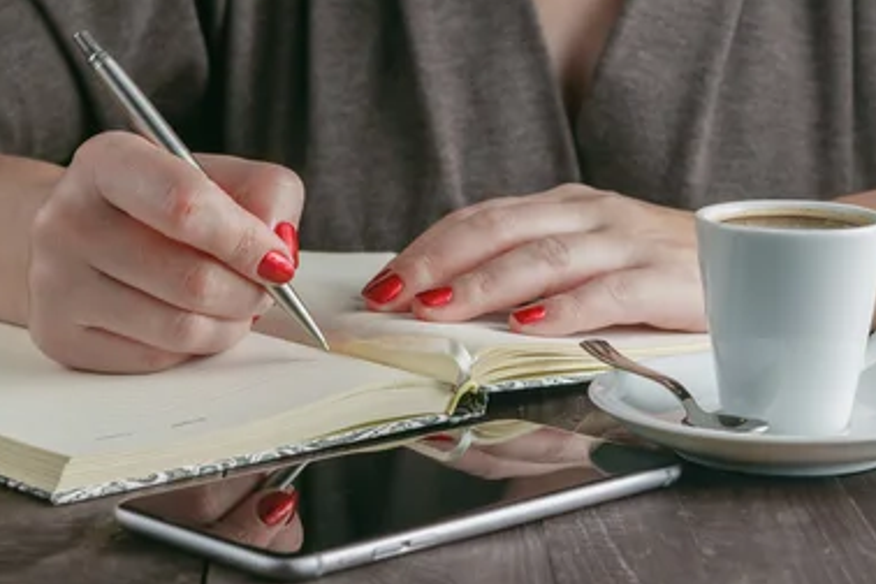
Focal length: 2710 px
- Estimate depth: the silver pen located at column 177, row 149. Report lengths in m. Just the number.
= 0.852
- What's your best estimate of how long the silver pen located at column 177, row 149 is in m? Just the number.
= 0.126
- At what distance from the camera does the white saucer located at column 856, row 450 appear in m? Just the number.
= 0.749
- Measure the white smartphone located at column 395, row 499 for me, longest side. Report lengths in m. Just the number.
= 0.147
